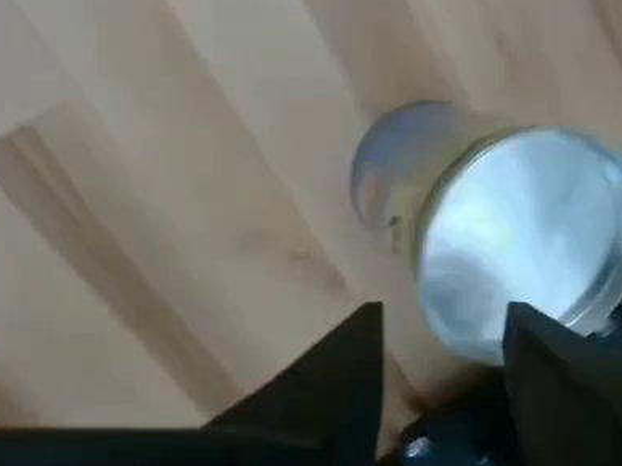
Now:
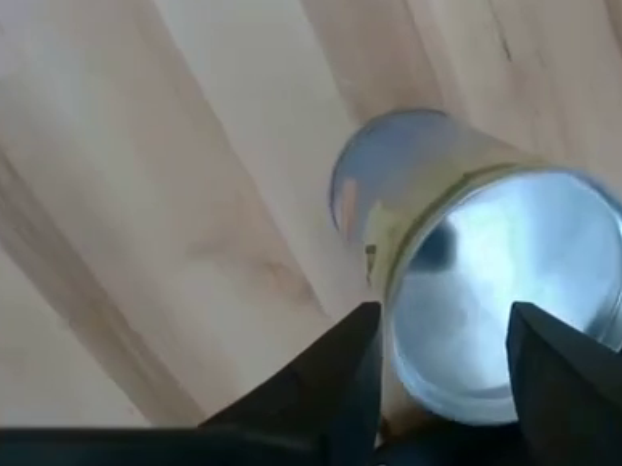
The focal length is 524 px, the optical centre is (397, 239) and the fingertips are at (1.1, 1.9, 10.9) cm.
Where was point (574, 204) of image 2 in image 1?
[566, 160]
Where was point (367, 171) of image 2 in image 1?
[384, 156]
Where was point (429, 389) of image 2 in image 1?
[473, 344]
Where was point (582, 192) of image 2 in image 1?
[573, 147]
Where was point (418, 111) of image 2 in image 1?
[425, 103]
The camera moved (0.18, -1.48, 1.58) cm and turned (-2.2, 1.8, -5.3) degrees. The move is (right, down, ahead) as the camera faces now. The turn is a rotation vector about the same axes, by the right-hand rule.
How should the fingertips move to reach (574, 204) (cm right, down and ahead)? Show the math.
Same point in image 1: (566, 160)
Lens distortion: small
Without the rotation = (566, 160) rotated by (2.2, -1.8, 5.3) degrees = (556, 155)
Shift in y = 155 - 204 = -49 px
Pixels from centre = 155 - 239 = -84 px
Depth = (focal length * move down - pixels from centre * move ahead) / shift = (524 * (-1.48) - (-84) * 1.58) / (-49) = (-775.52 - (-132.72)) / (-49) = -642.8 / (-49) = 13.1 cm
Right of the camera = (x - centre x) * depth / focal length = (574 - 397) * 13.1 / 524 = 4.4 cm
Down from the camera = (y - centre y) * depth / focal length = (204 - 239) * 13.1 / 524 = -0.9 cm
From the fingertips = (right, down, depth) - fingertips = (4.4, -0.9, 13.1) - (1.1, 1.9, 10.9) = (3.3, -2.8, 2.2) cm
Between the fingers? no
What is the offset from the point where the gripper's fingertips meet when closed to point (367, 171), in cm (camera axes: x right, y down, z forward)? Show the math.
Same point in image 1: (384, 156)
Lens distortion: small
Without the rotation = (384, 156) rotated by (2.2, -1.8, 5.3) degrees = (376, 134)
Shift in y = 134 - 171 = -37 px
Pixels from centre = 134 - 239 = -105 px
Depth = (focal length * move down - pixels from centre * move ahead) / shift = (524 * (-1.48) - (-105) * 1.58) / (-37) = (-775.52 - (-165.9)) / (-37) = -609.62 / (-37) = 16.5 cm
Right of the camera = (x - centre x) * depth / focal length = (367 - 397) * 16.5 / 524 = -0.9 cm
Down from the camera = (y - centre y) * depth / focal length = (171 - 239) * 16.5 / 524 = -2.1 cm
From the fingertips = (right, down, depth) - fingertips = (-0.9, -2.1, 16.5) - (1.1, 1.9, 10.9) = (-2.0, -4.0, 5.6) cm
Between the fingers? no
